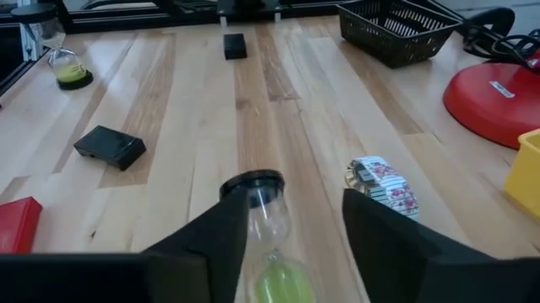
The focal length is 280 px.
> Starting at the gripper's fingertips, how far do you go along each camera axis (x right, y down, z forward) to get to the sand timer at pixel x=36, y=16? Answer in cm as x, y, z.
[-28.9, -18.3, 21.5]
